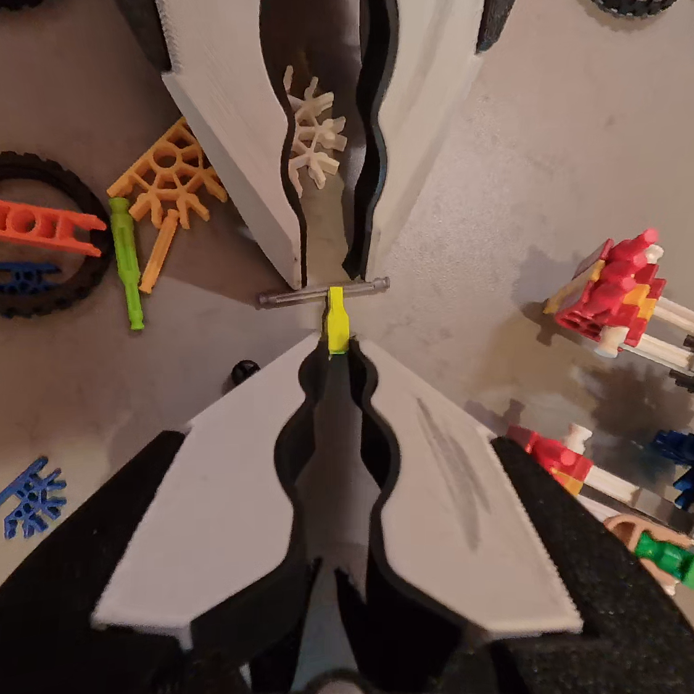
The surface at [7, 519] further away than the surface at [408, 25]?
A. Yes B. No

A. Yes

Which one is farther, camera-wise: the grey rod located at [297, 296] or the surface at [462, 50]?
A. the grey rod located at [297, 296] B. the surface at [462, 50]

A. the grey rod located at [297, 296]

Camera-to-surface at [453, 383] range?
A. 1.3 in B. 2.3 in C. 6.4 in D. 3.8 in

C. 6.4 in

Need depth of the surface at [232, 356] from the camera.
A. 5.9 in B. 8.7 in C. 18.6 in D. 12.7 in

A. 5.9 in

